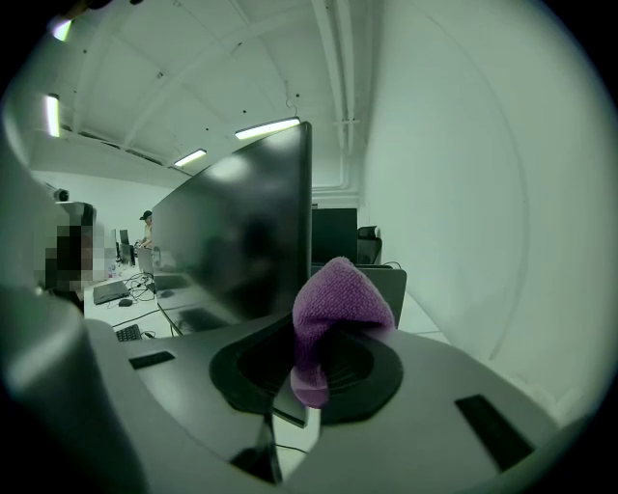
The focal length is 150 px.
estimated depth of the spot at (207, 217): 15.1 cm
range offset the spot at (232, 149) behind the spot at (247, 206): 311.7 cm
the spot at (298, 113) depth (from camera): 223.9 cm
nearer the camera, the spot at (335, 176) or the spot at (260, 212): The spot at (260, 212)
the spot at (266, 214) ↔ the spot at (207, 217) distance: 9.4 cm
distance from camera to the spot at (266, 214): 11.4 cm
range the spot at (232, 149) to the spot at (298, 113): 211.1 cm
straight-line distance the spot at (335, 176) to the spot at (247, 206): 350.9 cm
